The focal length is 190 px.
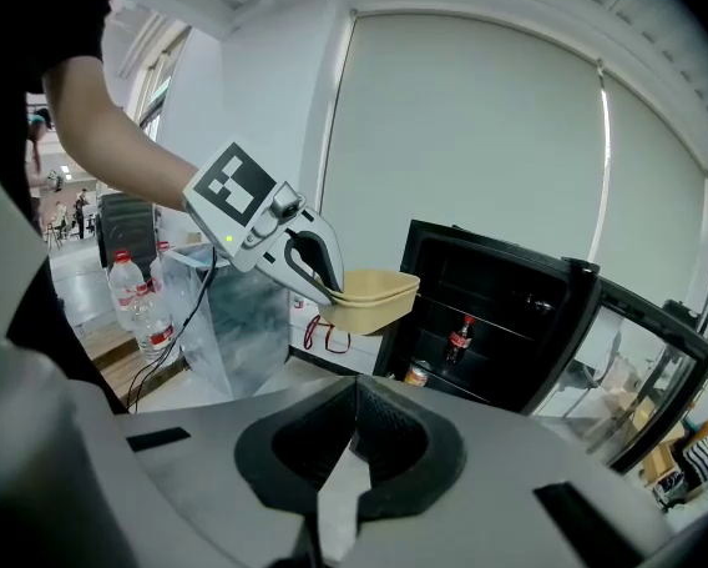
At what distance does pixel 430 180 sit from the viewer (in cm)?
96.0

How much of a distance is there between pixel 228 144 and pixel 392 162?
1.123 m

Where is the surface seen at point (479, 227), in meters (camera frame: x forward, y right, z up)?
(0.953, 0.728, 0.329)

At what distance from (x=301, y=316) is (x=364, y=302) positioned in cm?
106.8

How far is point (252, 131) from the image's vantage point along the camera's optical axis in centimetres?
98.0

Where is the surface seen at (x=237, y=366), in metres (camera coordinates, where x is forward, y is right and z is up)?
(0.825, -0.593, -0.416)

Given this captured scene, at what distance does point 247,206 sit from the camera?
13.7 cm

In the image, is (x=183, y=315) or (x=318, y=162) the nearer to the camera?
(x=183, y=315)

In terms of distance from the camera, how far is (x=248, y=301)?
83.6 cm

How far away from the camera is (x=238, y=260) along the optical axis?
0.536 ft

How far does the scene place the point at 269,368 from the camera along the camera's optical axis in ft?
3.614

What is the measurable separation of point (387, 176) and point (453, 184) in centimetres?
38.8

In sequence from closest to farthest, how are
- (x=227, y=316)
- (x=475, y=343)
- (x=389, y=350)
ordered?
(x=389, y=350) < (x=475, y=343) < (x=227, y=316)

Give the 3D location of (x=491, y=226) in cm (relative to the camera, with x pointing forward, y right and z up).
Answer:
(92.9, 80.2, 33.8)

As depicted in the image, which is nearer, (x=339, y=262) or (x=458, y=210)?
(x=339, y=262)

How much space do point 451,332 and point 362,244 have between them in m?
0.809

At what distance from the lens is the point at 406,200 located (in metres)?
1.032

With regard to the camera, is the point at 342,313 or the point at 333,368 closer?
the point at 342,313

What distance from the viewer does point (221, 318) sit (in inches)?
27.50

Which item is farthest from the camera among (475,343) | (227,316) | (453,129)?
(453,129)

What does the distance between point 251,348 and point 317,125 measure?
1361 millimetres

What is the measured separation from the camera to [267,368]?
1073 mm

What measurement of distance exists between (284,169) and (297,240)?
1052 mm
